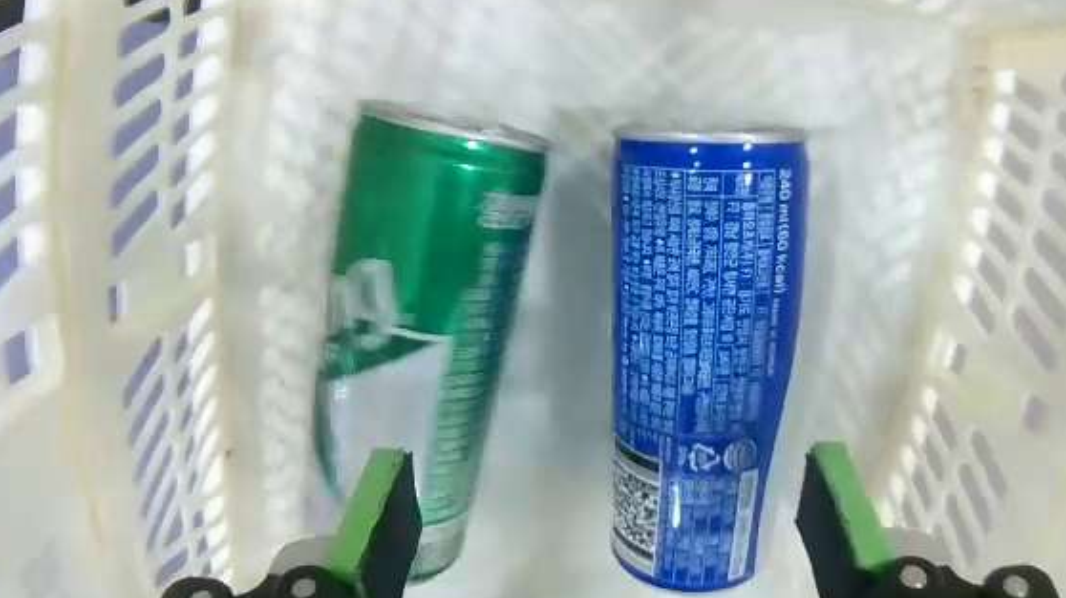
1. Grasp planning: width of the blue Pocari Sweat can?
4.4 centimeters
